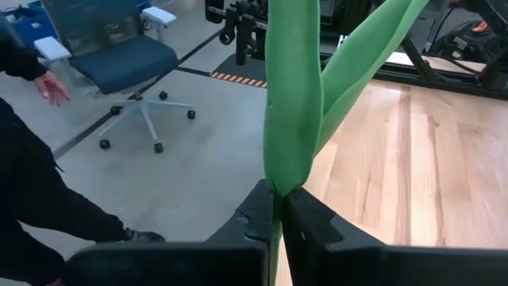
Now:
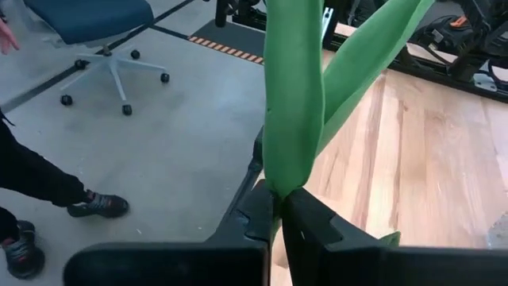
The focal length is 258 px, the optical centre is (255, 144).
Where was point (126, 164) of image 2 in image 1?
[161, 200]
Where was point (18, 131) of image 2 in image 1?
[67, 177]
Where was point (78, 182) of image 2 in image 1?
[118, 221]
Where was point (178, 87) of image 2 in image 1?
[204, 122]
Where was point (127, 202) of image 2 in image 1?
[163, 237]
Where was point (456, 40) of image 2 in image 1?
[481, 44]
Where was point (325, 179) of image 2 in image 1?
[361, 206]
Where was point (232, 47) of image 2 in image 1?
[252, 78]
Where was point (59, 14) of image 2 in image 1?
[98, 69]
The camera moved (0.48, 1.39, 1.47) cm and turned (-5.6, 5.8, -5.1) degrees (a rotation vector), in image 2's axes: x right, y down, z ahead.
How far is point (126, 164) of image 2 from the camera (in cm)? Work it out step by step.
Same point in image 1: (161, 200)
Lens distortion: small
Corrected for the turn = (161, 200) rotated by (5.6, -5.8, 5.1) degrees = (128, 166)
Parallax in x = 128 - 126 = 2 px, too small to triangulate
Depth by eye: about 139.7 cm
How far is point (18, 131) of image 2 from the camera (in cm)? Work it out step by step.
Same point in image 1: (67, 177)
Lens distortion: small
Corrected for the turn = (67, 177) rotated by (5.6, -5.8, 5.1) degrees = (23, 134)
Parallax in x = 23 - 18 = 5 px, too small to triangulate
Depth by eye: about 146.1 cm
